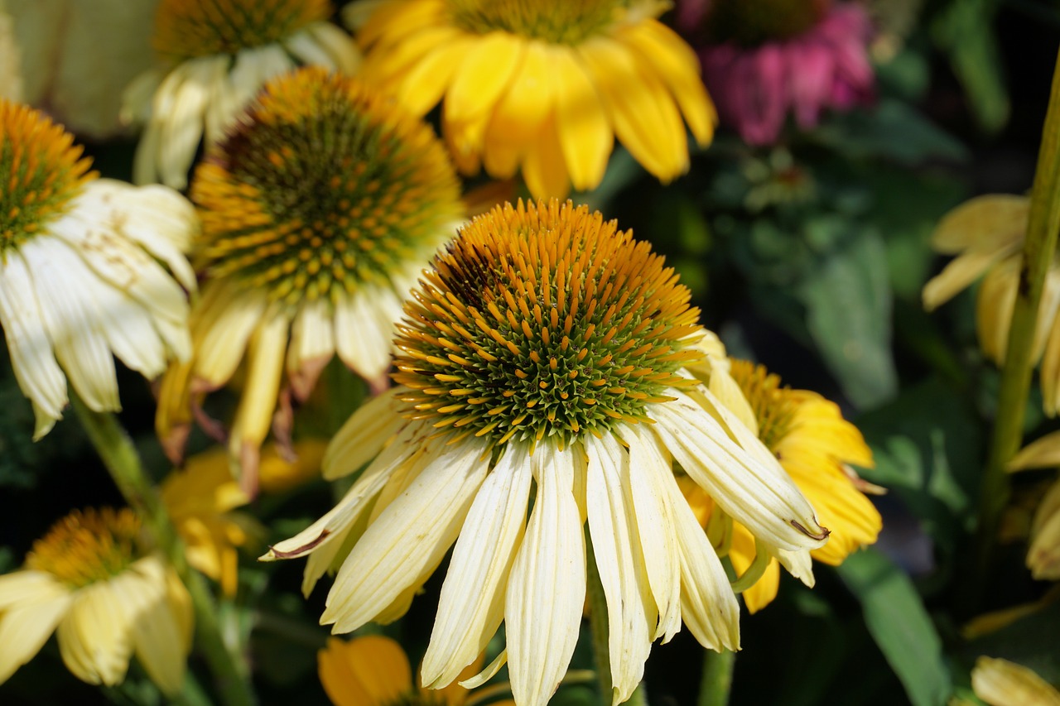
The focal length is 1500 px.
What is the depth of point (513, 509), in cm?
16.5
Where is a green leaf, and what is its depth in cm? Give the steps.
Position in the image: (852, 313)
Edge pixels: (837, 219), (867, 406)
Span in the image = √((867 − 837)² + (406 − 219)²) = 189 px
True span ≈ 3.8 cm
Distance = focal length × true span ÷ span in the image = 1500 × 3.8 ÷ 189 = 30.2 cm
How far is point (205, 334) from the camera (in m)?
0.223
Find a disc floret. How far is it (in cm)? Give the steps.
Position in the image: (543, 328)
Edge pixels: (401, 348), (697, 309)
Span in the image = √((697 − 401)² + (348 − 309)²) = 299 px
True span ≈ 3.5 cm
Distance = focal length × true span ÷ span in the image = 1500 × 3.5 ÷ 299 = 17.6 cm
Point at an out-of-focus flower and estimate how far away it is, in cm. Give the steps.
Position in the image: (305, 249)
Edge pixels: (178, 459), (375, 93)
Span in the image = √((375 − 178)² + (459 − 93)²) = 416 px
True span ≈ 6.2 cm
Distance = focal length × true span ÷ span in the image = 1500 × 6.2 ÷ 416 = 22.4 cm
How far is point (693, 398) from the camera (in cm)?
17.8
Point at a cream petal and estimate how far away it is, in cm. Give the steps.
Position in the image: (619, 565)
Edge pixels: (604, 436), (632, 692)
Span in the image = √((632 − 604)² + (692 − 436)²) = 258 px
True span ≈ 2.8 cm
Distance = focal length × true span ÷ span in the image = 1500 × 2.8 ÷ 258 = 16.3 cm
